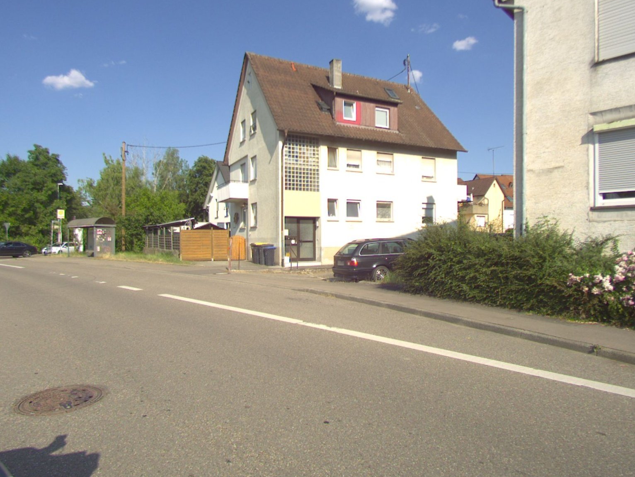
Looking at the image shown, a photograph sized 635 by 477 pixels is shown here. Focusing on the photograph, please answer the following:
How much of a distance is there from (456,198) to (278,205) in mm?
12039

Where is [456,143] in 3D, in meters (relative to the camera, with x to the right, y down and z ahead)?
(8.52, -5.66, 25.86)

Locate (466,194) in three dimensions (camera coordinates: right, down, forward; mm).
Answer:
(9574, -2755, 27035)

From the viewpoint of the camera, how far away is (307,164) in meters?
21.6

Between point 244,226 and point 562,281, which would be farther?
point 244,226

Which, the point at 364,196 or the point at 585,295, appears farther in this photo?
the point at 364,196

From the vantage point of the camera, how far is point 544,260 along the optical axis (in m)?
7.55

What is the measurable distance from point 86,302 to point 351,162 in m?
16.4

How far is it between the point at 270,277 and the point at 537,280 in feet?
27.5

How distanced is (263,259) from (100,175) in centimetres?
6443

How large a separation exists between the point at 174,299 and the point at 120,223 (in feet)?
84.4

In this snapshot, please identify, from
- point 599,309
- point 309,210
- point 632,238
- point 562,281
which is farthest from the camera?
point 309,210

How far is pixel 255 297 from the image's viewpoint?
9646 mm

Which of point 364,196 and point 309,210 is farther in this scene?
point 364,196

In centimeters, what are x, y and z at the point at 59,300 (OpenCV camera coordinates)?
(-613, 144, 955)

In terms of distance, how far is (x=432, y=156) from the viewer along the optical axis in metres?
25.5

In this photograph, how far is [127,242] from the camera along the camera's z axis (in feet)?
117

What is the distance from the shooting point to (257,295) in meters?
10.1

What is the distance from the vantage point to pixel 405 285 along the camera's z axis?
1036cm

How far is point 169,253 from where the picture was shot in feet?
81.0

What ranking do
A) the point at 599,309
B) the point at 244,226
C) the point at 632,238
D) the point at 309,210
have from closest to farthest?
1. the point at 599,309
2. the point at 632,238
3. the point at 309,210
4. the point at 244,226

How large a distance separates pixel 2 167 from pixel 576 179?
55607mm

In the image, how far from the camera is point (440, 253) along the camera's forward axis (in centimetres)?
919
